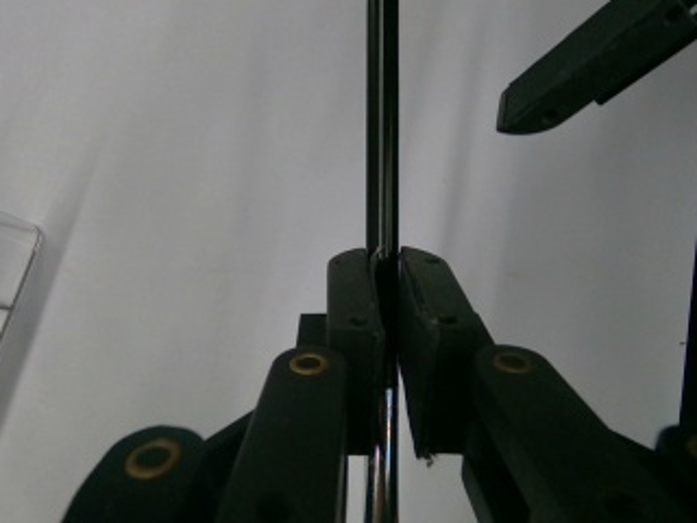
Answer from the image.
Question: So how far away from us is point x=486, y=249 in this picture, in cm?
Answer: 21.3 cm

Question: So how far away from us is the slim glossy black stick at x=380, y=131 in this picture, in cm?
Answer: 9.1 cm

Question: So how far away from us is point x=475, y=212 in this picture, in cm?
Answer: 21.7 cm

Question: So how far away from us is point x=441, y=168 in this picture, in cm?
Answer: 22.4 cm

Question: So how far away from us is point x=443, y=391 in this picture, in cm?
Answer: 7.3 cm

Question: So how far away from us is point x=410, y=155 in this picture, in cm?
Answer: 22.7 cm

